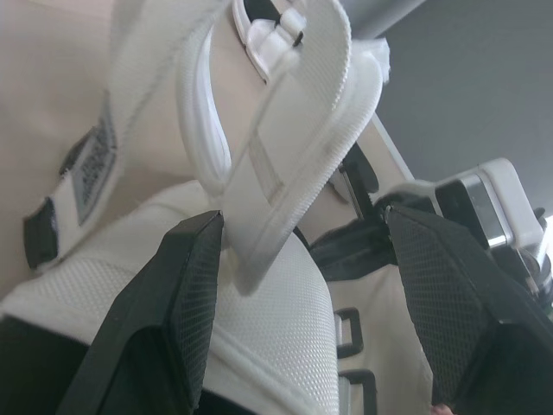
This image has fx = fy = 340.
Estimate how far from the lens pixel (28,219) is. Answer in mm.
133
Estimate how far from the lens pixel (217,245) is. Answer in mm.
90
Estimate how far from the lens pixel (263,335) is. Answer in mm.
101
Estimate how far from the lens pixel (231,331) is. Answer in mm.
94
Estimate how far from the lens pixel (66,152) is. Answer in mm.
163
Estimate how far from the lens pixel (445,365) is. Answer in mm.
69
